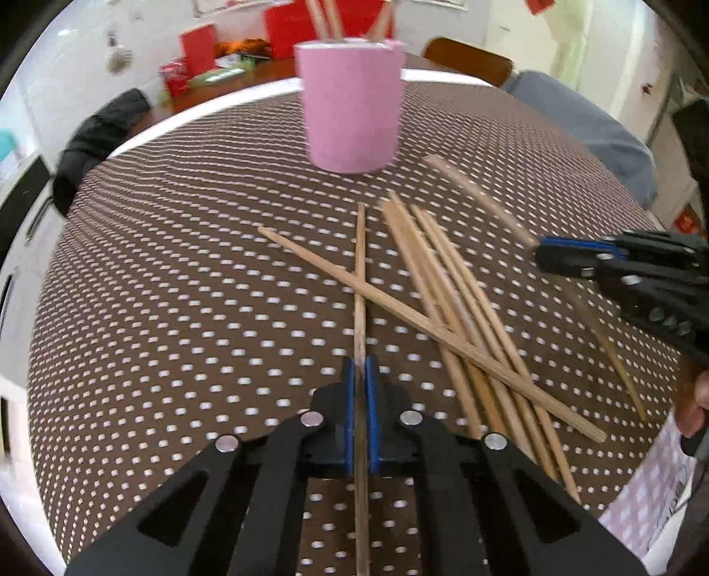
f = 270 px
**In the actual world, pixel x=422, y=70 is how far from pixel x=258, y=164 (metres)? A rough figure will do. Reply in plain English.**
About 0.49 m, straight-line.

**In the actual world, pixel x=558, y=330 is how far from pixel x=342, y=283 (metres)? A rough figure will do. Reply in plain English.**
About 0.14 m, straight-line.

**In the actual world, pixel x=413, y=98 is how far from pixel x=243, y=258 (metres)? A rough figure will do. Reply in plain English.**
About 0.35 m, straight-line.

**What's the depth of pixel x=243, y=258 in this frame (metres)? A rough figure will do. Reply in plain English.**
It's 0.17 m away.

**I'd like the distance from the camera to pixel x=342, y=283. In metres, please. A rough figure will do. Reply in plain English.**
Somewhere near 0.16 m.

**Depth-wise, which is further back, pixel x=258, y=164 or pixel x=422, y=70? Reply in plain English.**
Pixel x=422, y=70 is more distant.

